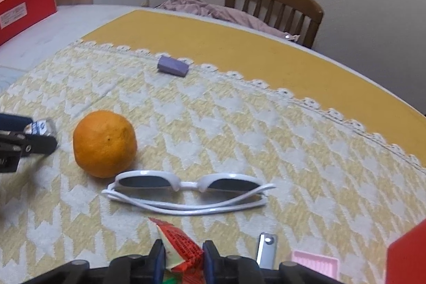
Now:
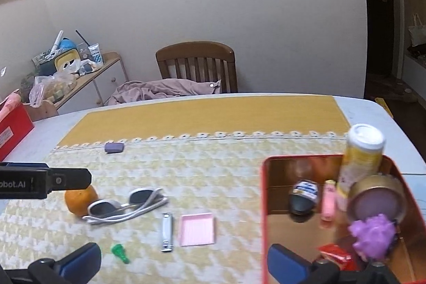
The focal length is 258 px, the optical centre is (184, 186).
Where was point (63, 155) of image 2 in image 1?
[87, 54]
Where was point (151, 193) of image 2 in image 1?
[251, 188]
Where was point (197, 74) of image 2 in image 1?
[267, 19]
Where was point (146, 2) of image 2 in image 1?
out of view
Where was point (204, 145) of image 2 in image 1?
[315, 122]
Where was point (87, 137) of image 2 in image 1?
[129, 38]
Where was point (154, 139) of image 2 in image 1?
[239, 77]
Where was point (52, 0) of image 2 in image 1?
out of view
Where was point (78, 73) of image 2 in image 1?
out of view
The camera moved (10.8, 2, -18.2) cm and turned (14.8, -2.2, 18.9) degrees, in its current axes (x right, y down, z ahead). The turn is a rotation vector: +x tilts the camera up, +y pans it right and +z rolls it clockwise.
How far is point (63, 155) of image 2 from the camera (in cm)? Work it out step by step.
Match in image 1: (87, 54)
Lens distortion: too large to triangulate
Depth by eye ≈ 56.5 cm
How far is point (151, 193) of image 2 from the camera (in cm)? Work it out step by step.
Match in image 1: (251, 188)
Lens distortion: small
Without the rotation = (251, 188) rotated by (-14.8, 2.2, -18.9) degrees = (271, 231)
Shift in x = 271 − 151 = 120 px
Pixels from centre = 271 − 184 = 87 px
Depth = (focal length × move right − pixels from centre × move ahead) / shift = (258 × 10.8 − 87 × (-18.2)) / 120 = (2786.4 − (-1583.4)) / 120 = 4369.8 / 120 = 36.4 cm
